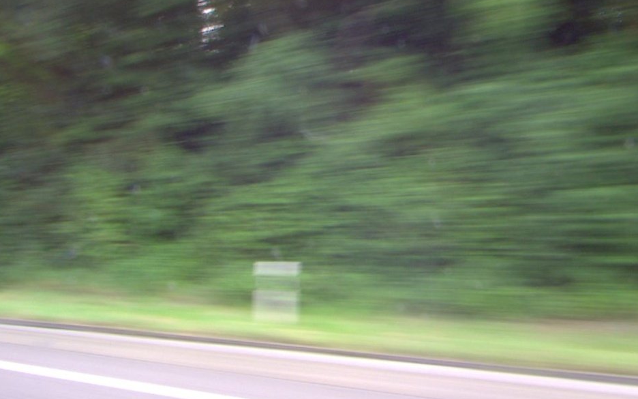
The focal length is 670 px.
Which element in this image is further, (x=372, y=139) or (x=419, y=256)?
(x=372, y=139)

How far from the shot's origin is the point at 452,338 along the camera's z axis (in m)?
9.09

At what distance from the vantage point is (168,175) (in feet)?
55.2

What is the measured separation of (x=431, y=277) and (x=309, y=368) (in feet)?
13.8

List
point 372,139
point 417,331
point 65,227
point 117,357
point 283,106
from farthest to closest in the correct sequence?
point 65,227
point 283,106
point 372,139
point 417,331
point 117,357

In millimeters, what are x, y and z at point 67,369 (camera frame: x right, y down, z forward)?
(-3151, 2071, 8645)

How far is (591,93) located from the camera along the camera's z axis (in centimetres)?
1039

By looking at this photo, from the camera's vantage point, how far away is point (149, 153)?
17.5m

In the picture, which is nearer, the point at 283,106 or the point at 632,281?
the point at 632,281

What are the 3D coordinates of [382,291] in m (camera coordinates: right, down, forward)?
(1.19, 1.65, 12.32)

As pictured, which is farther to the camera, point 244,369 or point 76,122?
point 76,122

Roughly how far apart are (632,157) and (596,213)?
982mm

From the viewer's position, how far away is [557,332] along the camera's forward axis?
31.1 feet

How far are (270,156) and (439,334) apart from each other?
21.6 feet

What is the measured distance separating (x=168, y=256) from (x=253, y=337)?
675 centimetres

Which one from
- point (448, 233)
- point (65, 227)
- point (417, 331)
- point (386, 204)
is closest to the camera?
point (417, 331)

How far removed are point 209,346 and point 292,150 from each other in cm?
567

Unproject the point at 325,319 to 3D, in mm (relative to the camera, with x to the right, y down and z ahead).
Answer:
(118, 1962, 11330)

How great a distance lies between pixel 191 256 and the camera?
16752 millimetres

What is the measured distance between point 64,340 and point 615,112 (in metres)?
9.41

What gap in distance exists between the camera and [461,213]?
38.7ft

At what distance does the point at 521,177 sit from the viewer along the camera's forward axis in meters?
11.1

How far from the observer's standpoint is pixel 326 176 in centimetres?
1402
